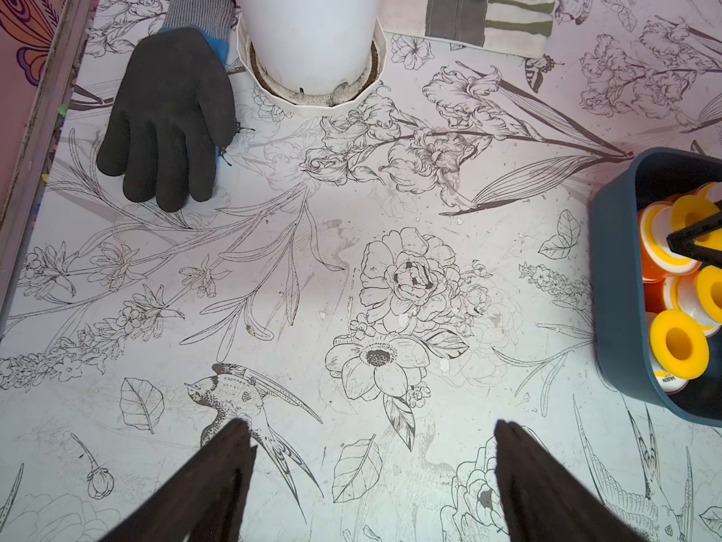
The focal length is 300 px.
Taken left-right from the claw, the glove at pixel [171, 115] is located 0.198 m left.
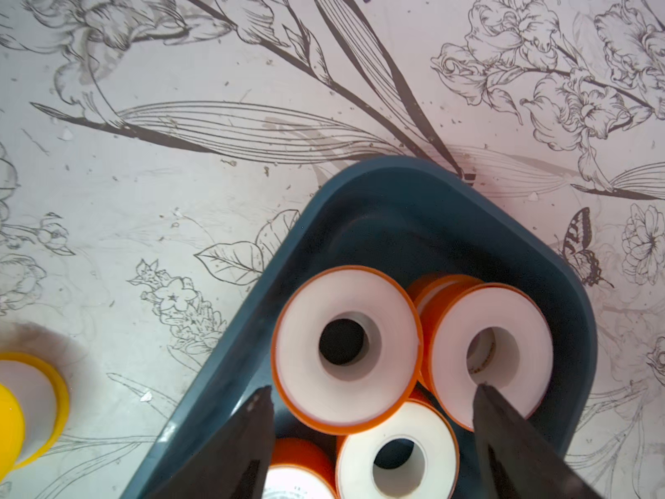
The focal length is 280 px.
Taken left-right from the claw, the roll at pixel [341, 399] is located 0.017 m left.
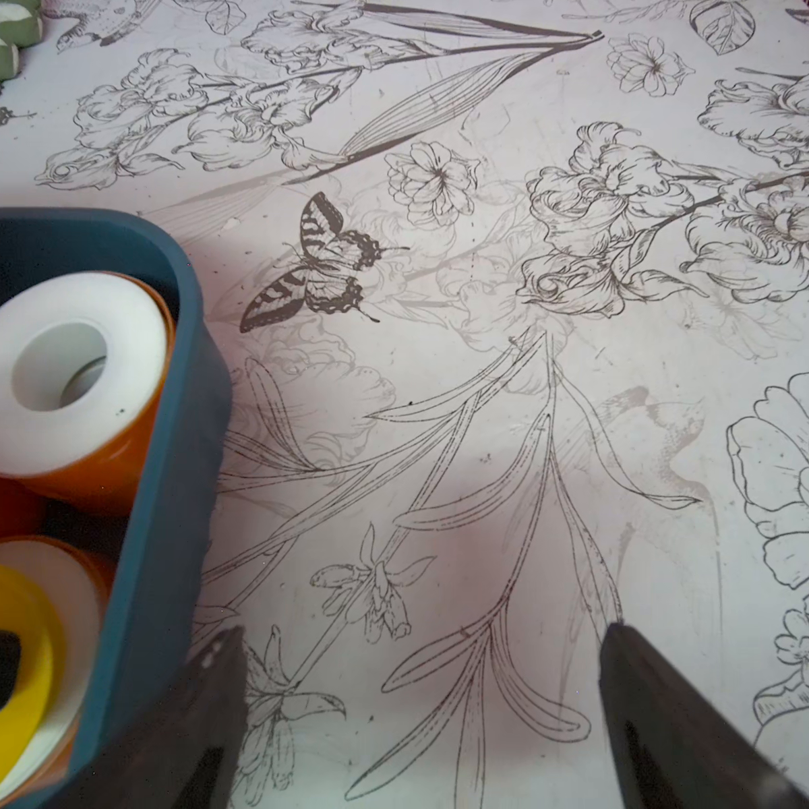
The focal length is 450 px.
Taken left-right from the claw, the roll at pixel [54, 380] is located 0.130 m left.
